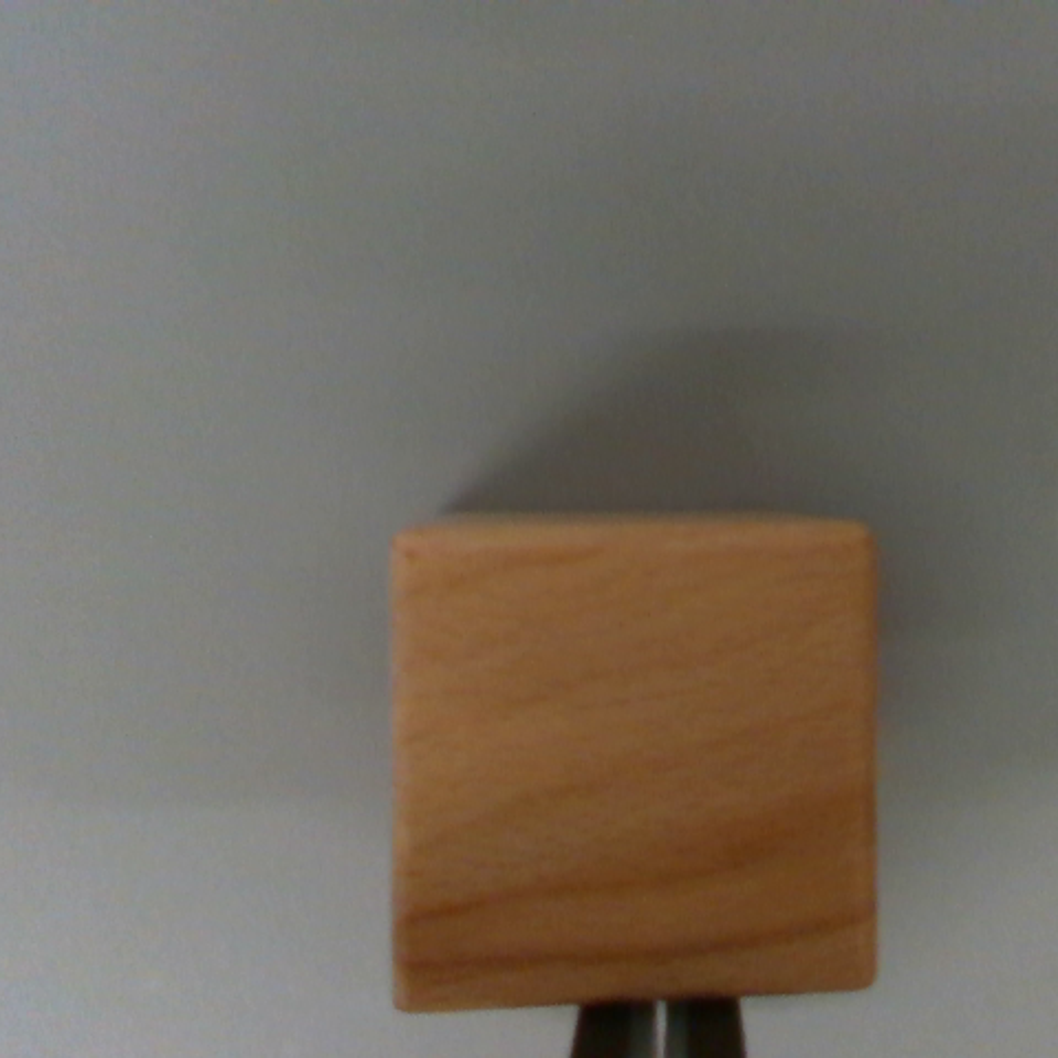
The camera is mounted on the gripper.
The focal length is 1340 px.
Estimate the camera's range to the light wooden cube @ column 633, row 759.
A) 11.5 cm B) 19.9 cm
A
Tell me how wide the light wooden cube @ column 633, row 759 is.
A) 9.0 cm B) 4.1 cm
B
